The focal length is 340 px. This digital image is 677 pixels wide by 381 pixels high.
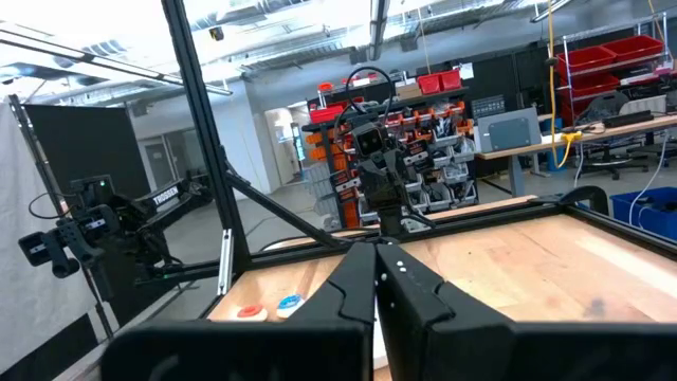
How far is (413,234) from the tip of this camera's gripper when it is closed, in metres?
0.657

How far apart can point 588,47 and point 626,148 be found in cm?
115.0

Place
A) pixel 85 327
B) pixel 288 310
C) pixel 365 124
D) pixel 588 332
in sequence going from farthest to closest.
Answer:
pixel 85 327 > pixel 365 124 > pixel 288 310 > pixel 588 332

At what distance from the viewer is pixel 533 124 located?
6.452 ft

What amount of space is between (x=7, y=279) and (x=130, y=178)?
3.846 ft

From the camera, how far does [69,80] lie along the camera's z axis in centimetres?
431.6

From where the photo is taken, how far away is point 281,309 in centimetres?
55.3

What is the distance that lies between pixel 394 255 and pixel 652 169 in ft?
12.888

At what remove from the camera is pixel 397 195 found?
735 millimetres

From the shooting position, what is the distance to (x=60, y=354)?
5.527 feet

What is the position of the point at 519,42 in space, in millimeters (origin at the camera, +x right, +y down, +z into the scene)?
(1940, -1604, 3656)

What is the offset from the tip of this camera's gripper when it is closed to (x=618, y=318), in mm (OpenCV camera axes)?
(297, 121, 265)

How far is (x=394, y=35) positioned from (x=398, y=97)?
7.447 ft

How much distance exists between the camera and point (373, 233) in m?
0.797

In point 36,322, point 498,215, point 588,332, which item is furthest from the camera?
point 36,322

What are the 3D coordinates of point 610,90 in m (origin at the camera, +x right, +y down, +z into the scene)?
(2.646, -0.990, 3.307)

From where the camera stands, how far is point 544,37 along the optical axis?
364.6cm

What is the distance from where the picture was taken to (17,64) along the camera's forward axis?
12.094 feet

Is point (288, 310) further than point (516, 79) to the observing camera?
No

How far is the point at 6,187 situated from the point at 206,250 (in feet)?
5.626

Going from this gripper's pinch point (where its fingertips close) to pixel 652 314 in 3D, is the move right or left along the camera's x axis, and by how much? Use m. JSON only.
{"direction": "right", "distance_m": 0.329}

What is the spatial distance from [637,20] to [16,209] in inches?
199.74

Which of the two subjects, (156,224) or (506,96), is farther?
(506,96)

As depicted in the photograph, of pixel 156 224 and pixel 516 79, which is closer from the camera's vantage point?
pixel 156 224

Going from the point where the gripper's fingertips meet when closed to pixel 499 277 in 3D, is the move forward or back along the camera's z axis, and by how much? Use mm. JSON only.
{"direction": "forward", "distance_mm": 407}

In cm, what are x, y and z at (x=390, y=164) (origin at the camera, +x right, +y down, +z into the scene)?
(8.6, -4.6, 57.6)

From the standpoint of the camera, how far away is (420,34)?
3.922 metres
